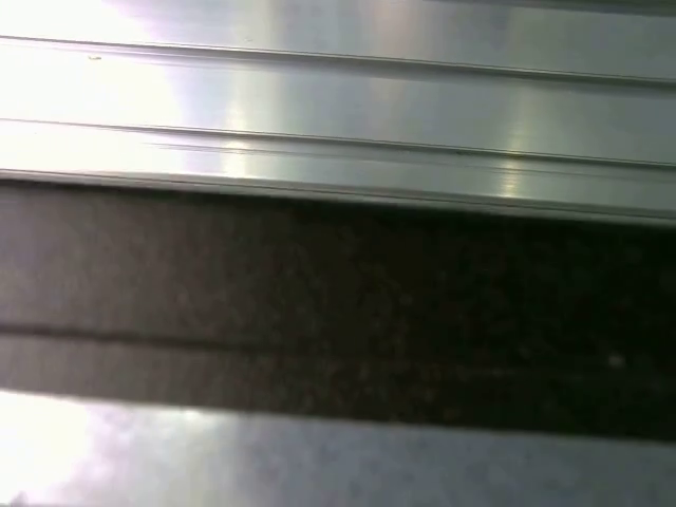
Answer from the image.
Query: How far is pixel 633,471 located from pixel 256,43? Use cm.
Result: 25.1cm
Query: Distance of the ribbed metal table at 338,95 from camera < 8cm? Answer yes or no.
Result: no
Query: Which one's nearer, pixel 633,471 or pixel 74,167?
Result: pixel 633,471
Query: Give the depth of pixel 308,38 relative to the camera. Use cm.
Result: 19.8cm
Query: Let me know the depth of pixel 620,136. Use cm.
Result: 19.9cm
